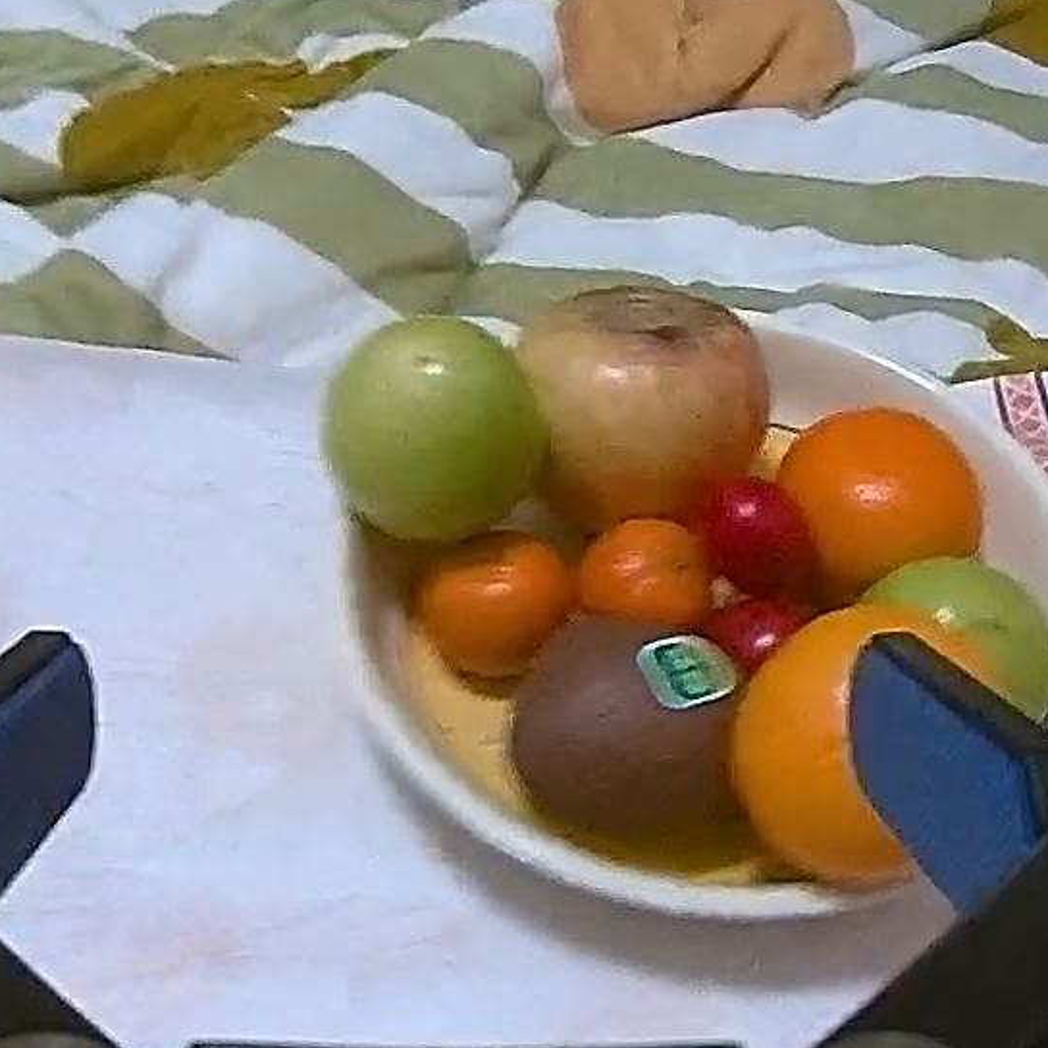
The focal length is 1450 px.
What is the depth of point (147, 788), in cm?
33.4
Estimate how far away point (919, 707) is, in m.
0.120
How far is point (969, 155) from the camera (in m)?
0.885
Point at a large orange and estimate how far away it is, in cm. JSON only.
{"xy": [885, 497], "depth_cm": 35.5}
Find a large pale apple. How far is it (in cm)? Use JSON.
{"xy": [650, 386], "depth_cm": 35.7}
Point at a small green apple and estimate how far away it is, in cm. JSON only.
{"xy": [436, 438], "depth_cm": 33.8}
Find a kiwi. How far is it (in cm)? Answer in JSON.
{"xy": [617, 742], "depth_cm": 30.2}
